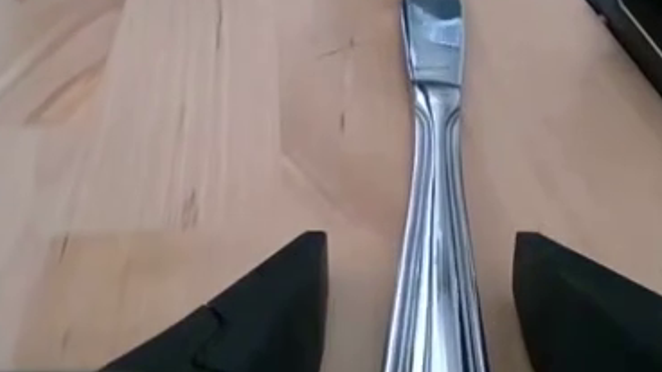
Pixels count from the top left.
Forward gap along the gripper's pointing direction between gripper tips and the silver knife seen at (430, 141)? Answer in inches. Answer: It's 0.8in.
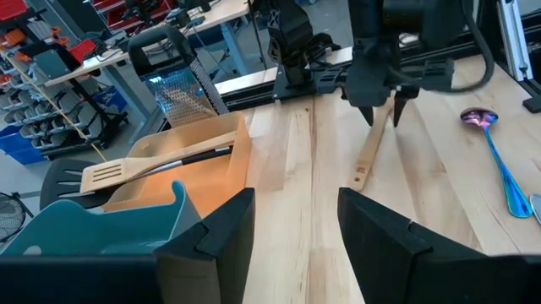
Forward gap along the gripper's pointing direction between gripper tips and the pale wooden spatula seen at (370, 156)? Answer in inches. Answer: It's 11.9in.
